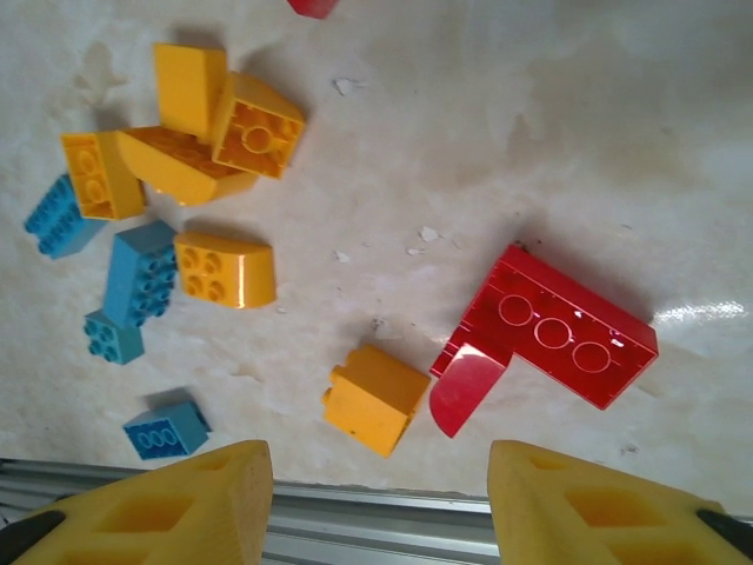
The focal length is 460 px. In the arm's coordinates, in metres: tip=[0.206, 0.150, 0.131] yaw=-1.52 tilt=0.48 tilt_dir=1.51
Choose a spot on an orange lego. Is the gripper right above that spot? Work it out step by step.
Orange lego: at (377, 398)
Going straight down, the gripper lands at: (501, 286)
Gap right in the image ≈ -0.048 m
Gap up in the image ≈ -0.060 m
Image right, in the arm's axes = (cos(yaw), sin(yaw)) = (cos(-1.52), sin(-1.52)) = (0.051, -0.999)
Image up, in the arm's axes = (-sin(yaw), cos(yaw)) = (0.999, 0.051)
Move = gap right × image right + gap up × image up = -0.048 × (0.051, -0.999) + (-0.060) × (0.999, 0.051) = (-0.062, 0.045) m
New position = tip + move = (0.206, 0.150) + (-0.062, 0.045) = (0.144, 0.195) m
Distance to move = √((-0.062)² + 0.045²) = 0.077 m
Lined up (within 0.02 m)? 0.077 ≥ 0.02, so no
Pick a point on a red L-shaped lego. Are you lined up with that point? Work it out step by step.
Red L-shaped lego: at (553, 336)
Going straight down, the gripper lands at: (501, 286)
Gap right in the image ≈ 0.021 m
Gap up in the image ≈ -0.016 m
Image right, in the arm's axes = (cos(yaw), sin(yaw)) = (cos(-1.52), sin(-1.52)) = (0.051, -0.999)
Image up, in the arm's axes = (-sin(yaw), cos(yaw)) = (0.999, 0.051)
Move = gap right × image right + gap up × image up = 0.021 × (0.051, -0.999) + (-0.016) × (0.999, 0.051) = (-0.015, -0.022) m
New position = tip + move = (0.206, 0.150) + (-0.015, -0.022) = (0.191, 0.128) m
Distance to move = √((-0.015)² + (-0.022)²) = 0.027 m
Lined up (within 0.02 m)? 0.027 ≥ 0.02, so no
